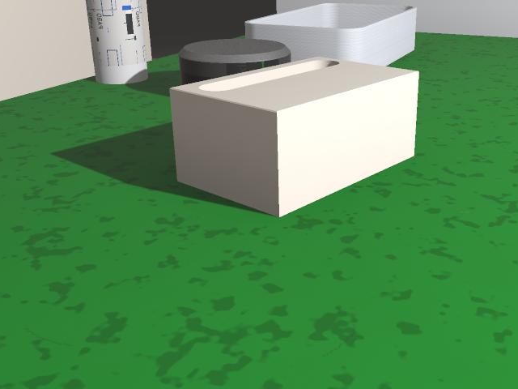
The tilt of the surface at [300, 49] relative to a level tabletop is 90°.
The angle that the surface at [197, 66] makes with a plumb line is 0°.
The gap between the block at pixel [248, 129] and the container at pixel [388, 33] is 150 millimetres.
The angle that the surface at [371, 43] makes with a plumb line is 0°.
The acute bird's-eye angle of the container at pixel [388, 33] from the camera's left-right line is 62°.
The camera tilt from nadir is 68°.
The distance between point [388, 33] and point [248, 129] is 354 millimetres.
